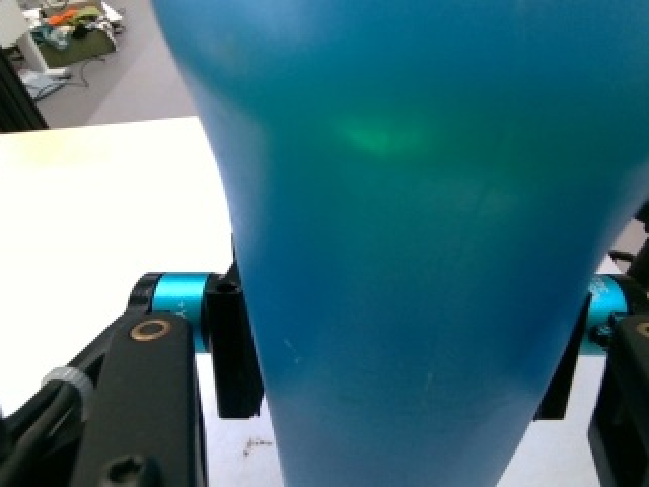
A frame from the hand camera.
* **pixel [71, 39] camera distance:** 241.6 centimeters
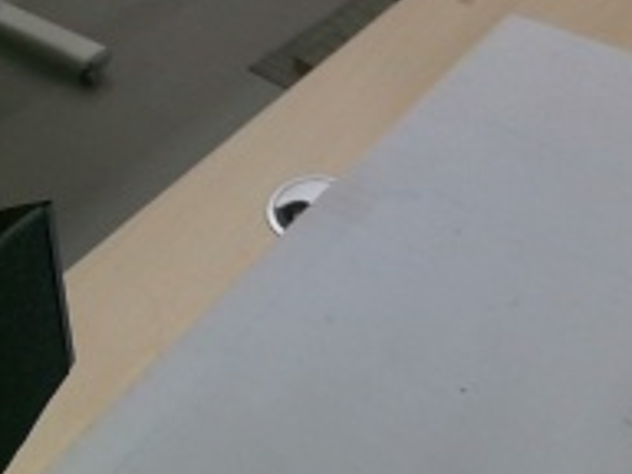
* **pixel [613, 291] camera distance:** 35.2 centimeters
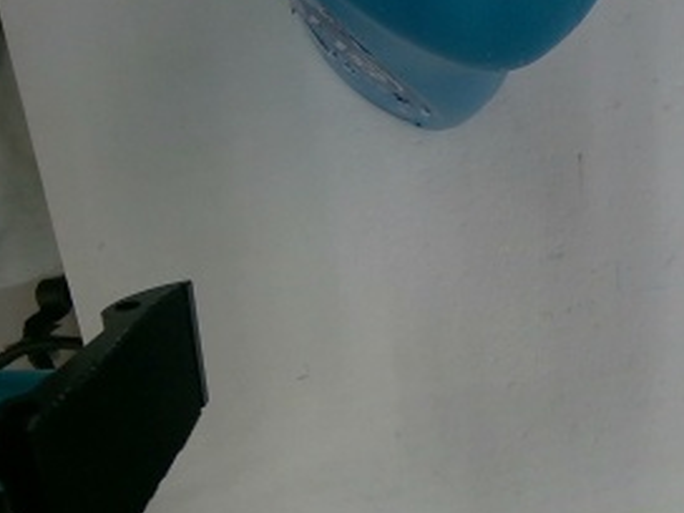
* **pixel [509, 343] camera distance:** 24.7 centimeters
